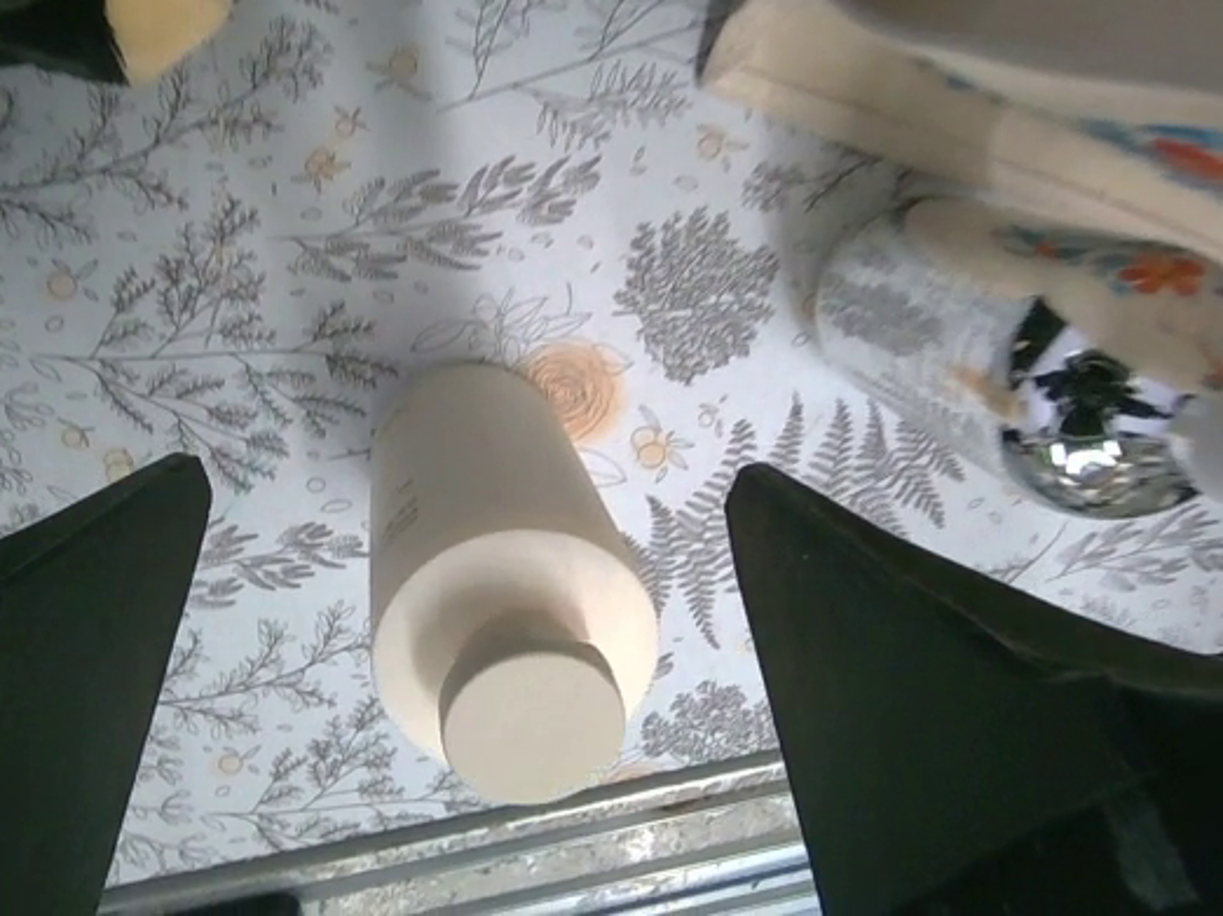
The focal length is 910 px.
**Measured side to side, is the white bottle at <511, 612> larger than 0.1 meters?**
no

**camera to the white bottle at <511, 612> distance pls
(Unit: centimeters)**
That's 20.5 centimeters.

